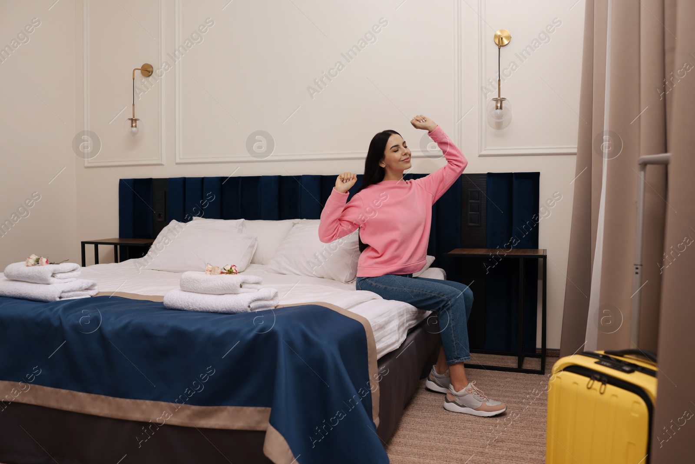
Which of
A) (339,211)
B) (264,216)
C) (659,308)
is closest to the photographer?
(659,308)

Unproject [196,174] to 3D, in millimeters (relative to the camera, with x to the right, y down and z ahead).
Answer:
(-1173, -447, 3768)

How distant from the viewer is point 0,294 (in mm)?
1941

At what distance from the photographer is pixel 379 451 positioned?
1424mm

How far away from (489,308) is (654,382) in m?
2.06

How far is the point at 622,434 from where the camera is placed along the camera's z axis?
1.08m

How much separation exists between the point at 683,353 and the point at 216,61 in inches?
142

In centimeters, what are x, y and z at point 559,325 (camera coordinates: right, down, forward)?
(133, 59, 304)

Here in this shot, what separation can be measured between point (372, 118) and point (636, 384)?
2.59 meters

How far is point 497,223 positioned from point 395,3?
5.35 feet

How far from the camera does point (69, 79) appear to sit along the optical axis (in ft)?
13.4

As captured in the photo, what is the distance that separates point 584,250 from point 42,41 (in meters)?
4.16

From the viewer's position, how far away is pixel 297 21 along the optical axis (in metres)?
3.49

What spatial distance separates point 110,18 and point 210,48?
101cm

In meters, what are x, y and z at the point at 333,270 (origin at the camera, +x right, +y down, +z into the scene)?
(-0.08, 0.21, 2.71)

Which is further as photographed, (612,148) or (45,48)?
(45,48)

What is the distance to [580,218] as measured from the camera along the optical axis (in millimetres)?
2262

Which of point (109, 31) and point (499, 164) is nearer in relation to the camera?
point (499, 164)

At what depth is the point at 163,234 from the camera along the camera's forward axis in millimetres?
3354

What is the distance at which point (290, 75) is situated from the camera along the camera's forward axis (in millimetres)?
3523

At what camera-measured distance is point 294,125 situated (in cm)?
353

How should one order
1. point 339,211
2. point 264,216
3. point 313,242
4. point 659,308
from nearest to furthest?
point 659,308, point 339,211, point 313,242, point 264,216
